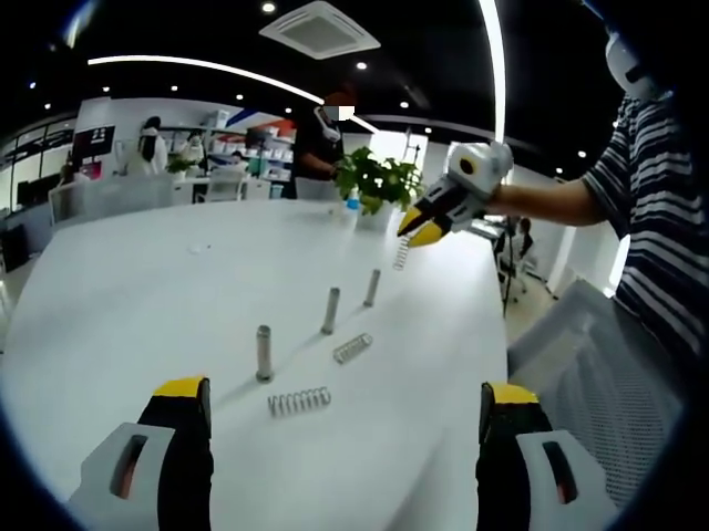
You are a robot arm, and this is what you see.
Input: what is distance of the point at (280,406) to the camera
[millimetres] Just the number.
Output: 168
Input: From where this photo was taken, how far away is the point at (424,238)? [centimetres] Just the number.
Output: 28.8
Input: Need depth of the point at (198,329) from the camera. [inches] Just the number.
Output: 8.8
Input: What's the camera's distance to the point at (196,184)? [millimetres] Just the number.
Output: 2284
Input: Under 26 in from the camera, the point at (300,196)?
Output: No.
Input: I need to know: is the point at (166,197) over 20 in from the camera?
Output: Yes.
